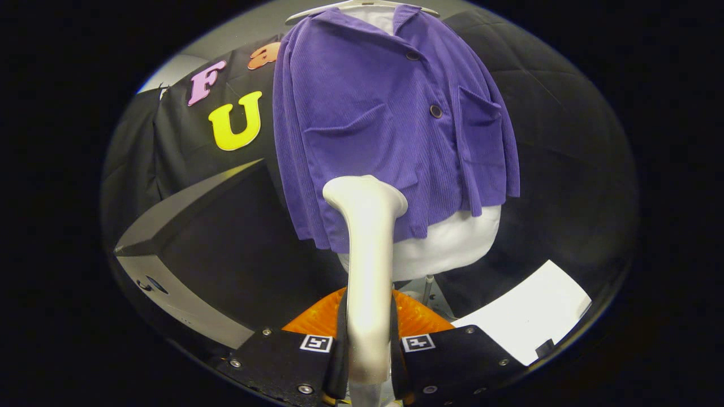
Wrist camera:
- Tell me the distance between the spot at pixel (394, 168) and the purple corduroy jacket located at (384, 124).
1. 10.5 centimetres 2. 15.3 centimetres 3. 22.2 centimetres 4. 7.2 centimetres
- 4
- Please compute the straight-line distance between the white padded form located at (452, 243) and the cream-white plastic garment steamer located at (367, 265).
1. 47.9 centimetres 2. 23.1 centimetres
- 2
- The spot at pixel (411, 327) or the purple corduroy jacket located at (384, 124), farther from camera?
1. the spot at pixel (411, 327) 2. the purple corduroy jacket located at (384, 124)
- 2
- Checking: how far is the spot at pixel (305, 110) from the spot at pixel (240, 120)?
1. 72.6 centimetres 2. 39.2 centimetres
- 1
